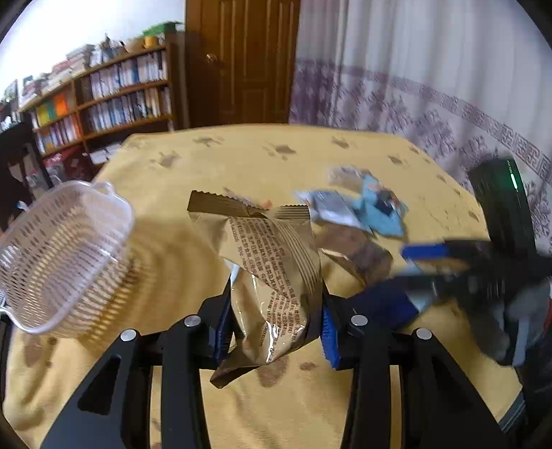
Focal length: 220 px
Query: Where in the image do you see the yellow bench, and how far from the camera (in centimetres)?
Result: <241, 412>, 12 centimetres
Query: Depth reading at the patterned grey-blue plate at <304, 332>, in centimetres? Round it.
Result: Not visible.
Query: is there a tan snack bag here
Result: Yes.
